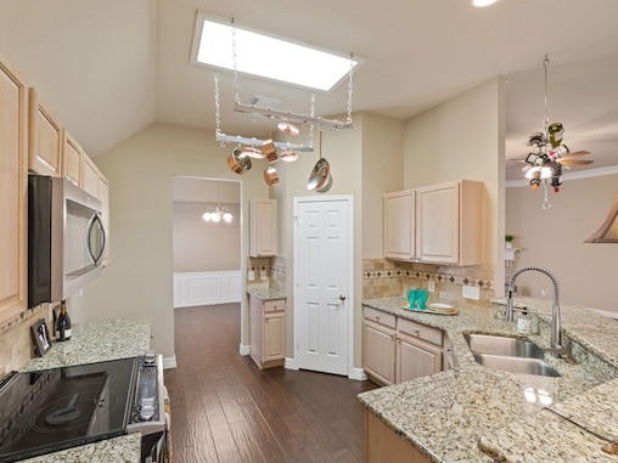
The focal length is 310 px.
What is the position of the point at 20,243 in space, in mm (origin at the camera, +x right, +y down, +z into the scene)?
(-890, 38, 887)

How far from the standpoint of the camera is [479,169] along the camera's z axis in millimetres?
2945

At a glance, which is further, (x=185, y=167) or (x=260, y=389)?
(x=185, y=167)

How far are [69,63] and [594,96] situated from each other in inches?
179

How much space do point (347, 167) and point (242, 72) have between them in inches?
60.1

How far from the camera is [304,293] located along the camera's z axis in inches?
144

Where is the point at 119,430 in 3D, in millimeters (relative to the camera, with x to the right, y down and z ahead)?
(-712, 749, 1095)

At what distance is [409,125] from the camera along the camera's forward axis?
12.3ft

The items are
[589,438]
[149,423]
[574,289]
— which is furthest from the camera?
[574,289]

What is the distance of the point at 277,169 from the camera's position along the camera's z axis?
158 inches

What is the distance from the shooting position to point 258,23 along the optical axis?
199 centimetres

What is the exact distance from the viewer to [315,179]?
2917mm

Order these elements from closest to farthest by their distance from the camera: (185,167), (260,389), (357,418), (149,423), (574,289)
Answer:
(149,423) < (357,418) < (260,389) < (185,167) < (574,289)

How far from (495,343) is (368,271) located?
1.40m

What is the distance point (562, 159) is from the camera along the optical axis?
3.10 metres

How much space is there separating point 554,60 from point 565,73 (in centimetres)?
36

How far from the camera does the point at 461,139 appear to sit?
3.13m

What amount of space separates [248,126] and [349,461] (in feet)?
12.0

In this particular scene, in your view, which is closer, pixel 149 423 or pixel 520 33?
pixel 149 423

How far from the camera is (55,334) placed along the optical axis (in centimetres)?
214

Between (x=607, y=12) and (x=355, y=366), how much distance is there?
11.3 ft

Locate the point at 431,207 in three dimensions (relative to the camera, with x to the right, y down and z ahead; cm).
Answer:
(117, -23, 305)

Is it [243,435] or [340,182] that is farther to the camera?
[340,182]
